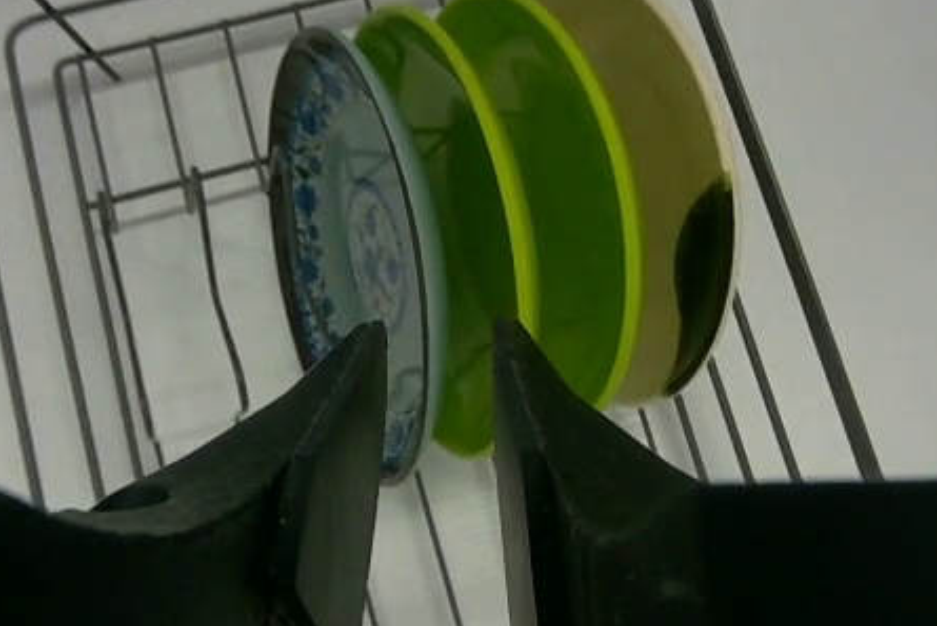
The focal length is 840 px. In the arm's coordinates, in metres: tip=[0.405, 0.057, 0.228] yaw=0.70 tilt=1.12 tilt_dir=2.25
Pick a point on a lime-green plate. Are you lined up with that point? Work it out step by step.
Lime-green plate: at (540, 83)
Where the gripper would land if lowered straight down: (437, 373)
Offset right in the image ≈ 0.028 m
Offset up in the image ≈ 0.078 m
Image right, in the arm's axes = (cos(yaw), sin(yaw)) = (cos(0.70), sin(0.70)) = (0.765, 0.644)
Image up, in the arm's axes = (-sin(yaw), cos(yaw)) = (-0.644, 0.765)
Move = offset right × image right + offset up × image up = 0.028 × (0.765, 0.644) + 0.078 × (-0.644, 0.765) = (-0.029, 0.078) m
Target = tip + move = (0.405, 0.057) + (-0.029, 0.078) = (0.376, 0.135) m
Distance to move = √((-0.029)² + 0.078²) = 0.083 m
Lined up (within 0.02 m)? 0.083 ≥ 0.02, so no
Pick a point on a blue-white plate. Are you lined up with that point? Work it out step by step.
Blue-white plate: at (352, 216)
Where the gripper would land if lowered straight down: (437, 373)
Offset right in the image ≈ -0.028 m
Offset up in the image ≈ 0.056 m
Image right, in the arm's axes = (cos(yaw), sin(yaw)) = (cos(0.70), sin(0.70)) = (0.765, 0.644)
Image up, in the arm's axes = (-sin(yaw), cos(yaw)) = (-0.644, 0.765)
Move = offset right × image right + offset up × image up = -0.028 × (0.765, 0.644) + 0.056 × (-0.644, 0.765) = (-0.057, 0.025) m
Target = tip + move = (0.405, 0.057) + (-0.057, 0.025) = (0.348, 0.082) m
Distance to move = √((-0.057)² + 0.025²) = 0.062 m
Lined up (within 0.02 m)? 0.062 ≥ 0.02, so no
